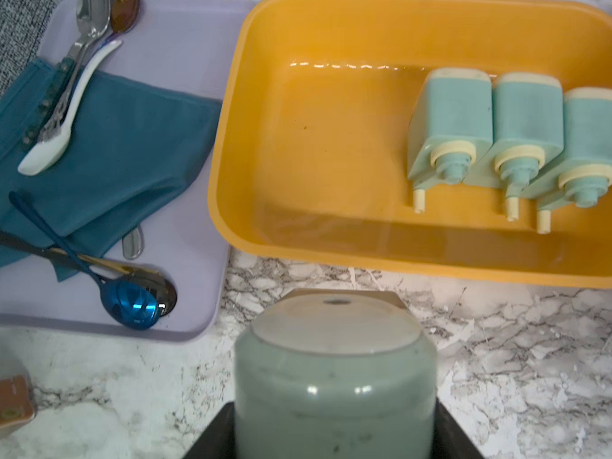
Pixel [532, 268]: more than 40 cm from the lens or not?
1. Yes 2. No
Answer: 2. No
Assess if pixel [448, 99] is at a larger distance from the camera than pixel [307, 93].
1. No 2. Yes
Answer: 1. No
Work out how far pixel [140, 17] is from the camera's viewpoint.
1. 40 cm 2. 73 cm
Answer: 1. 40 cm
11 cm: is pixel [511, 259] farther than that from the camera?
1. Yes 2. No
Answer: 1. Yes
